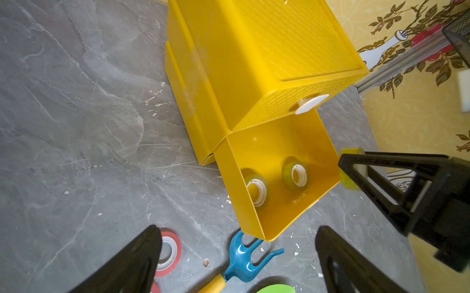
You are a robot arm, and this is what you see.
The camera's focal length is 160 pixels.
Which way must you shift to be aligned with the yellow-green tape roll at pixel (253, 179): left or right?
Right, as far as I can tell.
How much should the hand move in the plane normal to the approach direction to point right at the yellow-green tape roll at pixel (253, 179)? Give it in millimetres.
Go 26 mm right and 69 mm down.
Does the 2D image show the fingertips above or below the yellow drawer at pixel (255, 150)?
In the 2D image, the fingertips are below the yellow drawer at pixel (255, 150).
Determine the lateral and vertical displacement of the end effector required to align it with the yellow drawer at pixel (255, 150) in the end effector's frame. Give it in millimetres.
It's 33 mm right and 49 mm down.
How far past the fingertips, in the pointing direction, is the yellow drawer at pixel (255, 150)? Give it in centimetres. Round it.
Approximately 18 cm.
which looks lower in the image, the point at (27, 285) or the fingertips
The point at (27, 285) is lower in the image.
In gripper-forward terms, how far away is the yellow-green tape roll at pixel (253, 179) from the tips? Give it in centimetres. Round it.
13 cm in the pointing direction.
